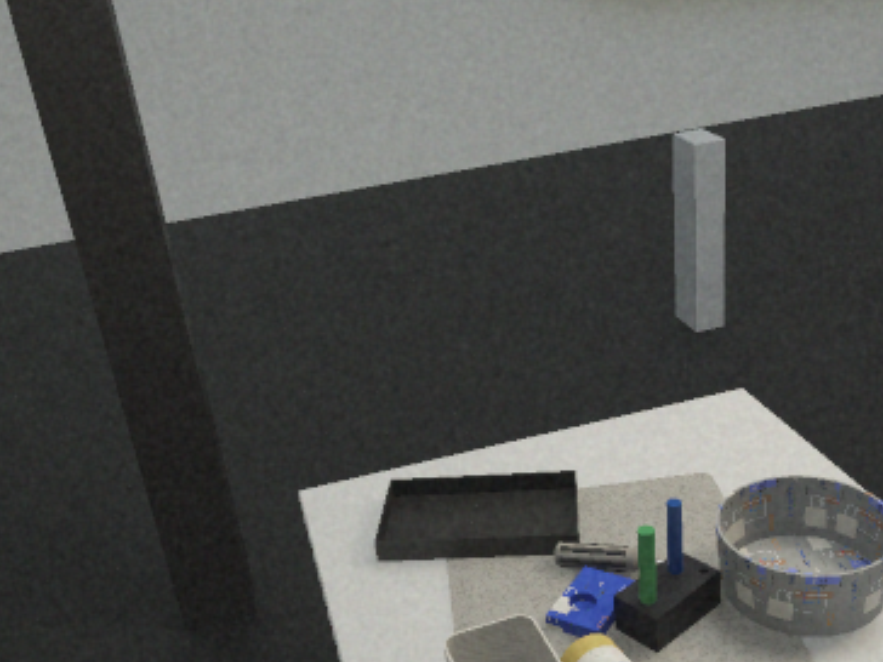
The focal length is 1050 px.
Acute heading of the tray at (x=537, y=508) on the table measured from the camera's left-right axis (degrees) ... 5
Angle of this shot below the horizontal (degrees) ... 24
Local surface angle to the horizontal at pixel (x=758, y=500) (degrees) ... 86
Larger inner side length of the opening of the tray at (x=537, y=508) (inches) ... 7
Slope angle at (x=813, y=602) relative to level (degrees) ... 85
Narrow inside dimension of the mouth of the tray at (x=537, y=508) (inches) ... 4
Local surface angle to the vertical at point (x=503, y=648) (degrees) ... 0
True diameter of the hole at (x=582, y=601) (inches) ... 1
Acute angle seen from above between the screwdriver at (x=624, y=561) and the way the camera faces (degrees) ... 71
